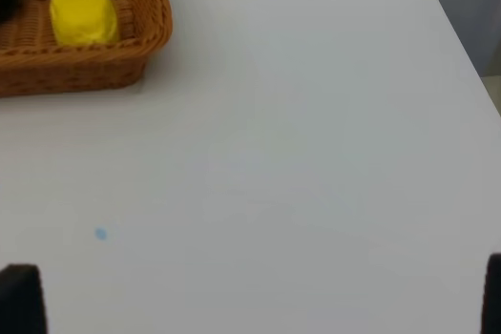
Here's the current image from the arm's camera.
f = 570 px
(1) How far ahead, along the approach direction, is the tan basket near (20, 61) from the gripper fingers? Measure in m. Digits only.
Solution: 0.359
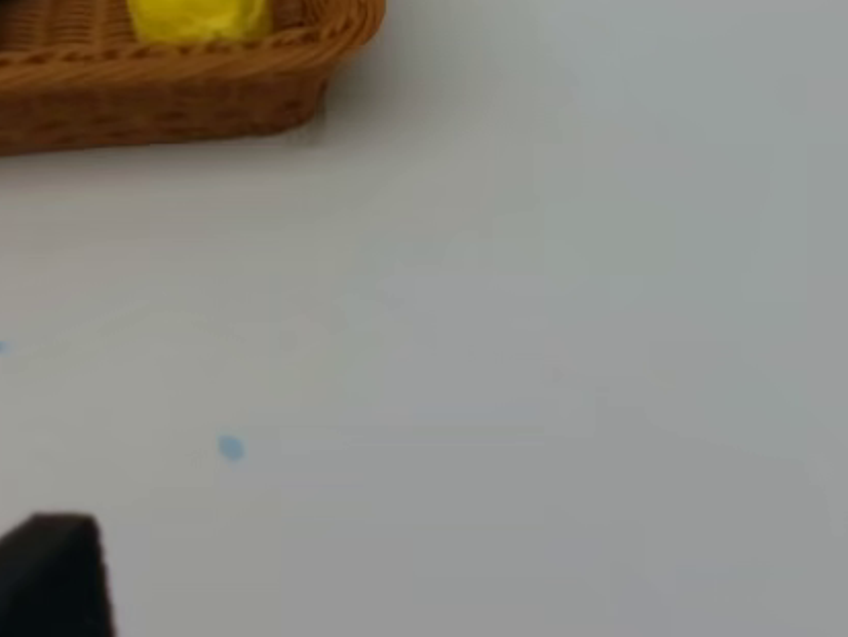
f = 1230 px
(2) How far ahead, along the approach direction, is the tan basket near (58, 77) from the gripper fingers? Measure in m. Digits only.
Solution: 0.359
